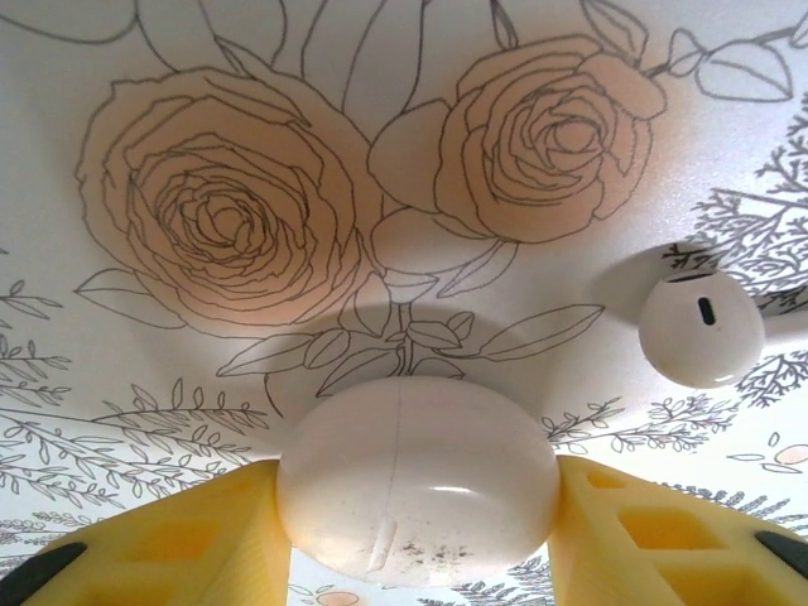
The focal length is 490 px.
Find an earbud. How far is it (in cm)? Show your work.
Position in the image: (705, 335)
Edge pixels: (695, 386), (743, 290)
Apparent span = sqrt((743 - 695)^2 + (386 - 290)^2) = 107 px
Actual span ≈ 1.5 cm
Distance = focal length * actual span / apparent span = 490 * 1.5 / 107 = 6.9 cm
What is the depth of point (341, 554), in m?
0.08
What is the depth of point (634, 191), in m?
0.06
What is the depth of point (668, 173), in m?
0.06
